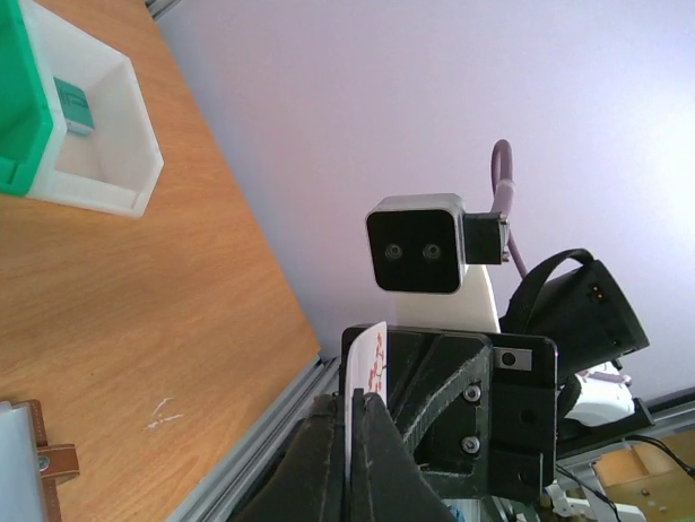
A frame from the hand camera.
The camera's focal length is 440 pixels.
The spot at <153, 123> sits 0.624 metres from the camera.
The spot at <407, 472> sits 0.062 metres from the camera.
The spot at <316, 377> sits 0.725 metres from the camera.
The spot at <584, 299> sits 0.246 metres from the camera.
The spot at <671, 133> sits 0.604 metres from the camera.
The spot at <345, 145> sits 0.745 metres from the camera.
